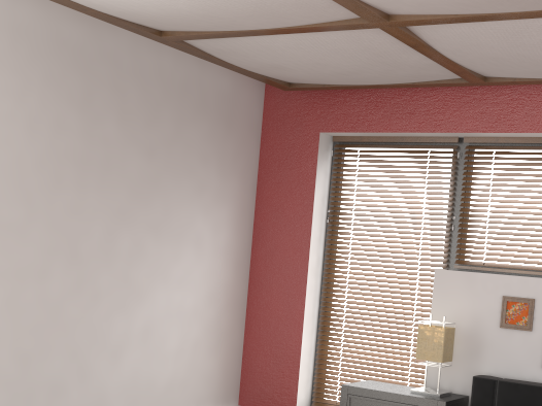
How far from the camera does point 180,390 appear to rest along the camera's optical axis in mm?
6129

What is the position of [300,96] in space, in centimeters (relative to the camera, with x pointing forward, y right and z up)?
(669, 21, 77)

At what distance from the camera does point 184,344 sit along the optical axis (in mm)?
6152

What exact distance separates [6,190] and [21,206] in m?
0.13

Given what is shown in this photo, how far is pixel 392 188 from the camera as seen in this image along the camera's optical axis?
6.41m

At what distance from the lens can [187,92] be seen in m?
6.08

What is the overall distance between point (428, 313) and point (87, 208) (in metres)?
2.45

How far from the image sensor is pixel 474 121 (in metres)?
5.97

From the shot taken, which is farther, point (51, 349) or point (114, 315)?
point (114, 315)

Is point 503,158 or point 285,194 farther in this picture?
point 285,194

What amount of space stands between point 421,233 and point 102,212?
7.36ft

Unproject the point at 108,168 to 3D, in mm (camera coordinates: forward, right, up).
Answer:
(5467, -962, 201)

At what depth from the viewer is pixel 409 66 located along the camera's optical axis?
17.5ft

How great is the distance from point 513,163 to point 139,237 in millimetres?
2466

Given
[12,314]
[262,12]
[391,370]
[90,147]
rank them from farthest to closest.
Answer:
1. [391,370]
2. [90,147]
3. [12,314]
4. [262,12]

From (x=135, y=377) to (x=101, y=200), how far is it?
117 cm

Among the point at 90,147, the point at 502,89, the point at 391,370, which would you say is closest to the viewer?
the point at 90,147

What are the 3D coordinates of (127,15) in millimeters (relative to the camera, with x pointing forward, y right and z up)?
(4796, -737, 954)

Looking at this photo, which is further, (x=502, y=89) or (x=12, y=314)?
(x=502, y=89)

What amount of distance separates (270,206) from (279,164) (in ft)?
1.04

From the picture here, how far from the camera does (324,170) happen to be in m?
6.65

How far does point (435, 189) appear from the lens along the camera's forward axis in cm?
625

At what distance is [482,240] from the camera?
6102mm
